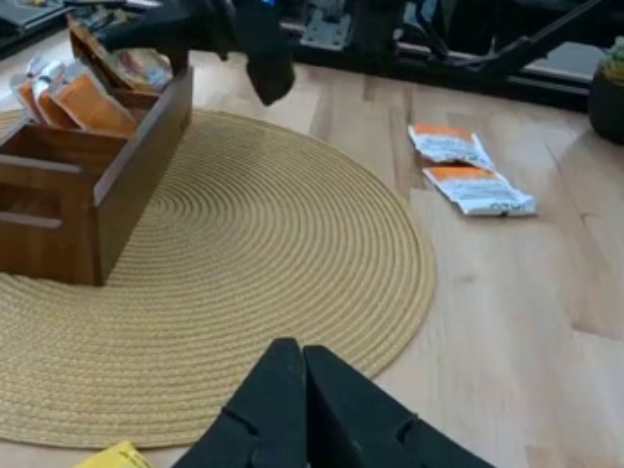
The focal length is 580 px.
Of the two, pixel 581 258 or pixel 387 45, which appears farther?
pixel 387 45

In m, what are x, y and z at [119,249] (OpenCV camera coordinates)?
(-0.109, 0.009, 0.321)

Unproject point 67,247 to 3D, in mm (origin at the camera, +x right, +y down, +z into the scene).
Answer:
(-124, 7, 283)

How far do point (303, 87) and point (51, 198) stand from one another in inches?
14.94

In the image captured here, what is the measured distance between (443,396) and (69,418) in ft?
0.546

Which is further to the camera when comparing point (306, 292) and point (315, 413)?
point (306, 292)

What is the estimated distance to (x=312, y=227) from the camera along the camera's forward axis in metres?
0.381

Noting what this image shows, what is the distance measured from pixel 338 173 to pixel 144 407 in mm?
264

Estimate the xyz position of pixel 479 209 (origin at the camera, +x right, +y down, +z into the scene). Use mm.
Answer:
(119, -17, 436)

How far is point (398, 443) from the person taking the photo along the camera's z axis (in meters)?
0.068

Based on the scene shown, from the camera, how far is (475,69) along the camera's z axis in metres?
0.704

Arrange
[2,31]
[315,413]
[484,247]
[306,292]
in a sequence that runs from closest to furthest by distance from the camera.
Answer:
[315,413] < [306,292] < [484,247] < [2,31]

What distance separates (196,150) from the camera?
452 millimetres

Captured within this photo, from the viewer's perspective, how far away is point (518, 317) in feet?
1.108

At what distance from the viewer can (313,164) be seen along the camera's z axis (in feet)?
1.511

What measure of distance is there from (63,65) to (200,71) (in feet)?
0.823

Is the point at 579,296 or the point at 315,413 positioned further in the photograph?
the point at 579,296

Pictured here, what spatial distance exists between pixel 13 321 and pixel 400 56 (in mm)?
558

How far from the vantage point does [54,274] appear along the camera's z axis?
0.293 meters

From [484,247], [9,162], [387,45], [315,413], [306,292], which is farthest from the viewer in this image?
[387,45]

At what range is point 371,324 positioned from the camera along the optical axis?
0.309 metres

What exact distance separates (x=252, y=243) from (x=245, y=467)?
29.8 cm

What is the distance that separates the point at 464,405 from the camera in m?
0.271
